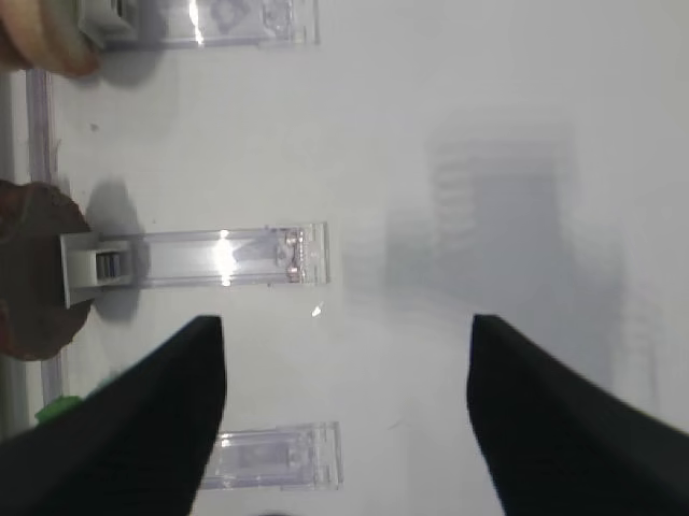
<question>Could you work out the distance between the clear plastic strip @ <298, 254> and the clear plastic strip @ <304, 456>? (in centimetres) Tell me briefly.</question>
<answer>Roughly 12.6 centimetres in a straight line.</answer>
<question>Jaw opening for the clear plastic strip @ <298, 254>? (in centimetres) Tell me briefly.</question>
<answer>My estimate is 3.3 centimetres.</answer>
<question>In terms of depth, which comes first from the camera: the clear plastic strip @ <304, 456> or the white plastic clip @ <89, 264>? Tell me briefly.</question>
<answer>That would be the white plastic clip.</answer>
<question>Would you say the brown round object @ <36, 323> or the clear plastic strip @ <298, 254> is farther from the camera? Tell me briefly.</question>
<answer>The clear plastic strip is the farther one.</answer>
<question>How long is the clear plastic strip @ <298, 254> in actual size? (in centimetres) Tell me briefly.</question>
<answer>12.0 centimetres or so.</answer>
